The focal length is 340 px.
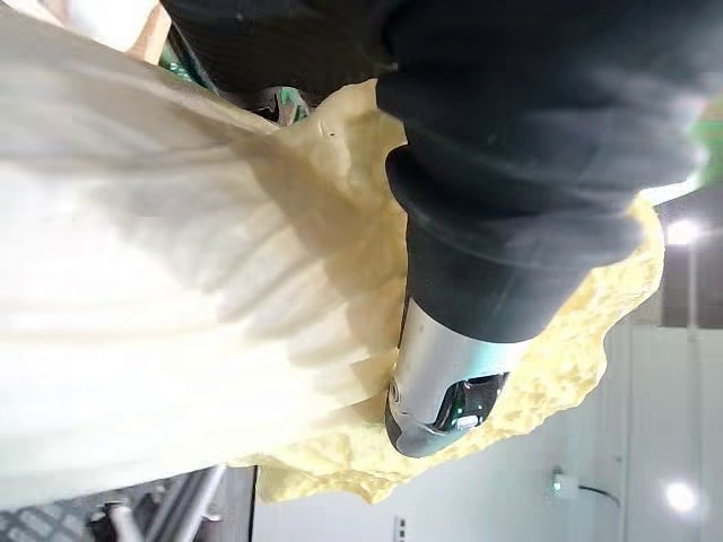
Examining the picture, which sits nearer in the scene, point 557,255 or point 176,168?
point 557,255

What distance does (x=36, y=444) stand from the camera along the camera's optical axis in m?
0.08

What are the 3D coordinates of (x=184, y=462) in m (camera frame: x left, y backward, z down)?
(0.053, -0.097, 0.051)

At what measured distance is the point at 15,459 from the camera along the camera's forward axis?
0.07 metres

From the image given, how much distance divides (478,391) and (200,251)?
7.4cm

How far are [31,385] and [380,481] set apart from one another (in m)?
0.14

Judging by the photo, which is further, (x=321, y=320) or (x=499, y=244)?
(x=321, y=320)

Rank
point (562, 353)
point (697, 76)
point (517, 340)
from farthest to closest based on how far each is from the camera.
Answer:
point (562, 353), point (517, 340), point (697, 76)

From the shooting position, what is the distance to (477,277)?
6.6 cm

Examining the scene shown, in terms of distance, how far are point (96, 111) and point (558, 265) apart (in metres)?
0.11

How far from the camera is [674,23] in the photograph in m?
0.04

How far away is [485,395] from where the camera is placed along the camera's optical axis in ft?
0.26

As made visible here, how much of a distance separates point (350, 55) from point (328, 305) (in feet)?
0.19

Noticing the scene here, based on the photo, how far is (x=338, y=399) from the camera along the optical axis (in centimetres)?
10.1

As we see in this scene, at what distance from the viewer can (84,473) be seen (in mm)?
85

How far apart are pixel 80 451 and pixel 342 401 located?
65 mm

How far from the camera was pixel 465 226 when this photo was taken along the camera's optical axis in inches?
2.40

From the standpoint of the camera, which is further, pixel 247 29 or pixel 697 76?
pixel 247 29

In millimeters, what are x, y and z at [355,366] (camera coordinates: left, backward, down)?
(5, -98, 24)

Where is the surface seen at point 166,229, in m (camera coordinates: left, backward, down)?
(0.050, -0.083, -0.012)

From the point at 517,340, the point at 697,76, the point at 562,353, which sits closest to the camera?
the point at 697,76

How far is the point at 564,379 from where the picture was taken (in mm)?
127
